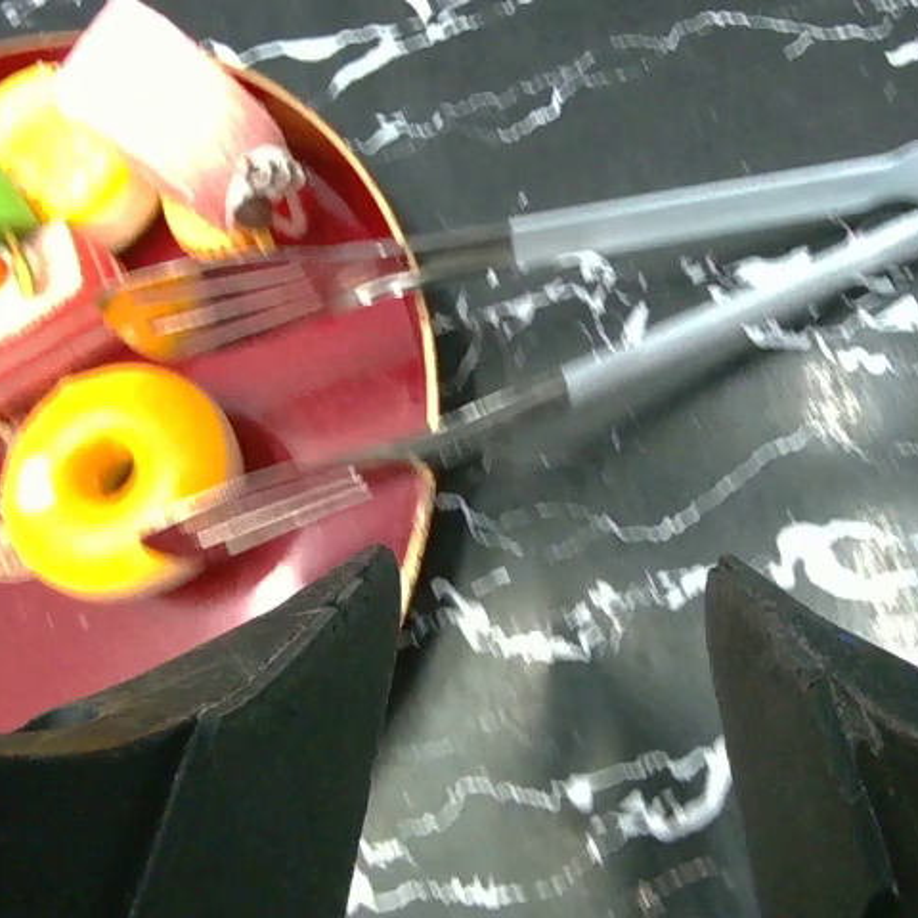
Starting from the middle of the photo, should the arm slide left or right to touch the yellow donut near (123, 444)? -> left
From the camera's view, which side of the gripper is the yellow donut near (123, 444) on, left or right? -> left
